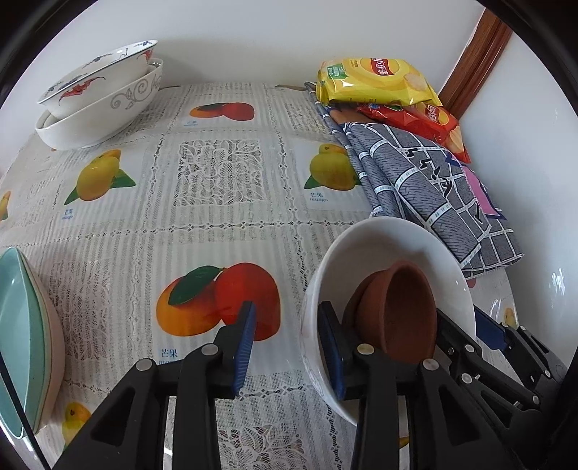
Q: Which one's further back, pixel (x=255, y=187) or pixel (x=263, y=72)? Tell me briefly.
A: Pixel (x=263, y=72) is the farther one.
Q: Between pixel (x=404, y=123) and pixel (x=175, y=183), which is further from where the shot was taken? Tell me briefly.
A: Pixel (x=404, y=123) is farther.
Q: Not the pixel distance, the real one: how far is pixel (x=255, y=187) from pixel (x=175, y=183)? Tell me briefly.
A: roughly 7.2 cm
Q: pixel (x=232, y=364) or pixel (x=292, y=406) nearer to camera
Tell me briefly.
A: The nearer one is pixel (x=232, y=364).
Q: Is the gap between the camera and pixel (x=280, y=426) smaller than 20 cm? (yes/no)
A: yes
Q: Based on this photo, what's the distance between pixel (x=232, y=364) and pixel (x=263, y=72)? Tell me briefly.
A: About 41.5 cm apart.
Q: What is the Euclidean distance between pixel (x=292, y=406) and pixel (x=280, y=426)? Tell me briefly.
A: About 1.6 cm, straight-line.
